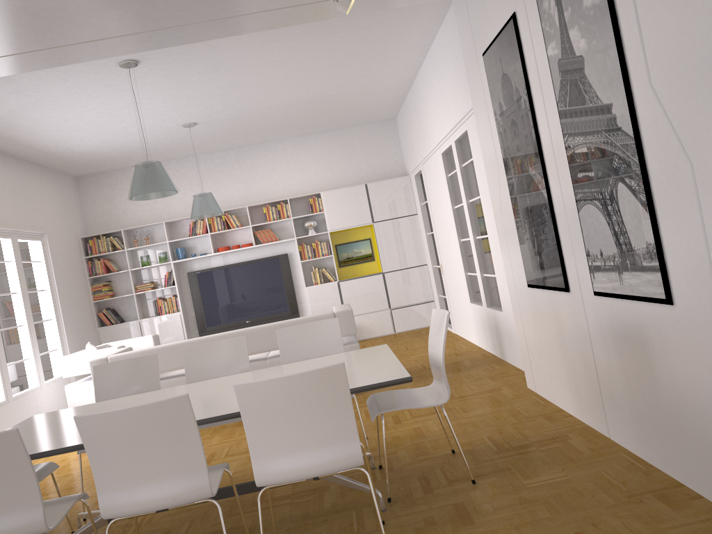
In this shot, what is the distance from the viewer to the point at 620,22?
2.68 m

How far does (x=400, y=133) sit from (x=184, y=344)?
18.6 feet

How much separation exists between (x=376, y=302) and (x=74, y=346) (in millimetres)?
4529

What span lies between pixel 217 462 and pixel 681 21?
414cm

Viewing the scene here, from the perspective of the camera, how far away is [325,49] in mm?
6328

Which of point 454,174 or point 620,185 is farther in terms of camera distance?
point 454,174

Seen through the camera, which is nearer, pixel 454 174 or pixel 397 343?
pixel 454 174

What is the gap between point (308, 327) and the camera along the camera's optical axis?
4638 mm

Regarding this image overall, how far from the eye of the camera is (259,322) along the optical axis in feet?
33.1

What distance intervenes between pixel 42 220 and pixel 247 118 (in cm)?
319

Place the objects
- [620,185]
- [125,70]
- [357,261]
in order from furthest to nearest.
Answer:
[357,261], [125,70], [620,185]

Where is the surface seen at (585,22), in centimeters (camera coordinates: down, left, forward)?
(-111, -110, 295)

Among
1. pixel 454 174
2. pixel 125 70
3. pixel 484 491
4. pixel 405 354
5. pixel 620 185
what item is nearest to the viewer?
pixel 620 185

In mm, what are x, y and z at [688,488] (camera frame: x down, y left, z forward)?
(1087, -1540, 2859)

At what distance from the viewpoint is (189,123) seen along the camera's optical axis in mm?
8150

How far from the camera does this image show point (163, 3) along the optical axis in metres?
4.26

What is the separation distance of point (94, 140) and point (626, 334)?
7.15 m

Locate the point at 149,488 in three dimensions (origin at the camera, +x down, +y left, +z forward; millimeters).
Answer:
(984, 868, 2588)

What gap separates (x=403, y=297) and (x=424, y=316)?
464 millimetres

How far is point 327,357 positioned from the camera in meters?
4.12

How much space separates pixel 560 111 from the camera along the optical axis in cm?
343

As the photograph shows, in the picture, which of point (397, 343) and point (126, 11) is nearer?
point (126, 11)

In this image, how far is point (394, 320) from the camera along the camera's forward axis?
32.7 feet
